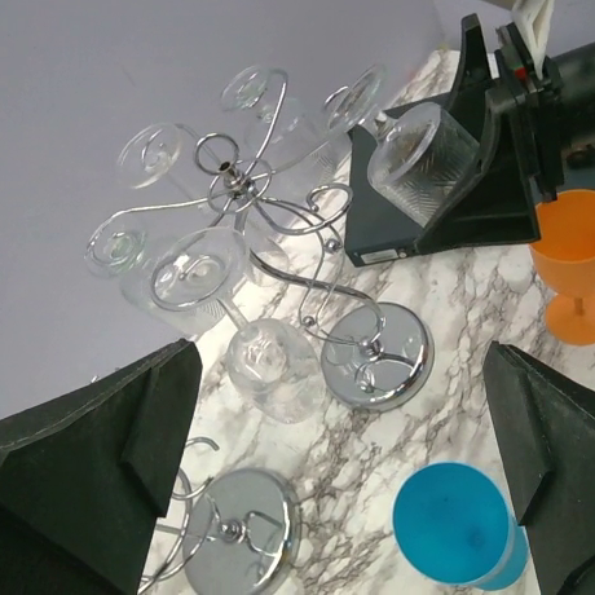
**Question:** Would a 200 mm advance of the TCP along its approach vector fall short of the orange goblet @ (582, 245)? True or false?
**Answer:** true

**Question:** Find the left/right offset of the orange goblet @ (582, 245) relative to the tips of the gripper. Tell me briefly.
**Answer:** Best guess: 226 mm to the right.

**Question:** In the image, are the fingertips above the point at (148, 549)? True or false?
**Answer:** True.

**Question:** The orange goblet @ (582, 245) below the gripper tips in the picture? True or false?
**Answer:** False.

